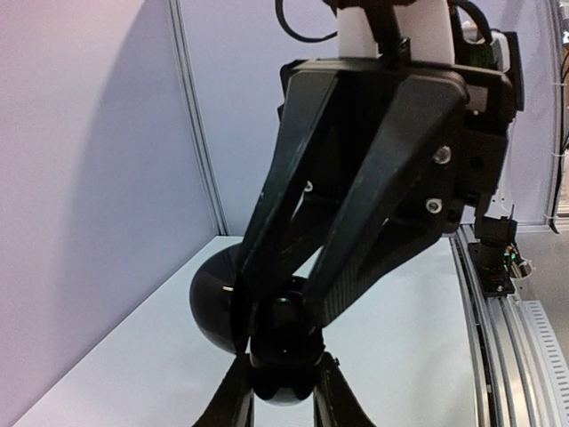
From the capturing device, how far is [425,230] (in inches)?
4.16

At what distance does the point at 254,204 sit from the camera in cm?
95.0

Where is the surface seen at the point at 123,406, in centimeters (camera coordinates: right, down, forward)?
(-26.1, 32.3, 37.8)

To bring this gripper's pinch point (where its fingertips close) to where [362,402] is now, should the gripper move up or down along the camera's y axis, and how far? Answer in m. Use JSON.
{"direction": "down", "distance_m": 0.214}

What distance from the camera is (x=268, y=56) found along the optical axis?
74.9cm

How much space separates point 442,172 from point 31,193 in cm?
61.7

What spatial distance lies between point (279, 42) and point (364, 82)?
0.738m

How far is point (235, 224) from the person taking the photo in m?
1.013

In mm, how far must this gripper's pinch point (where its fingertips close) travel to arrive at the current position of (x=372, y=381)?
374

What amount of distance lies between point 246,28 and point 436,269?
2.559 ft

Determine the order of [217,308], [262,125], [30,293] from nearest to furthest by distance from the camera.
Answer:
[217,308]
[30,293]
[262,125]

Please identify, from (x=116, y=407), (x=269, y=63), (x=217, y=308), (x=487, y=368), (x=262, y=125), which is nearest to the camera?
(x=217, y=308)

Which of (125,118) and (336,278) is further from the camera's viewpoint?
(125,118)

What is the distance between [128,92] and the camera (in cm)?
65.3

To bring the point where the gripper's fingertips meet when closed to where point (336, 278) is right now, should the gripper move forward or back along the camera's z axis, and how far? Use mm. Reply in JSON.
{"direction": "back", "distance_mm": 21}

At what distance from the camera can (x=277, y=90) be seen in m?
0.779

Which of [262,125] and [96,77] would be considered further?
[262,125]

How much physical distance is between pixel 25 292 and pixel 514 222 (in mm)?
926

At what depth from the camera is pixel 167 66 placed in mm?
779

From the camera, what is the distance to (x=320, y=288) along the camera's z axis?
7.2 centimetres

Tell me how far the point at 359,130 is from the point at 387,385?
0.399 metres

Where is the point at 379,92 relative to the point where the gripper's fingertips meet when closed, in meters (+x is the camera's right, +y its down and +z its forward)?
(0.035, -0.095, 0.008)

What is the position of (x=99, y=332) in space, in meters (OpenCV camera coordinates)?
(-0.404, 0.272, 0.549)

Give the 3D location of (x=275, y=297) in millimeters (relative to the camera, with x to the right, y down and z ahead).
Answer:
(-2, 23, 78)

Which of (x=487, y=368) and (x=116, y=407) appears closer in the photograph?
(x=487, y=368)

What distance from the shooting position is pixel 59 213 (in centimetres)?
48.6

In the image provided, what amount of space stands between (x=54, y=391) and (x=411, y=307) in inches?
27.67
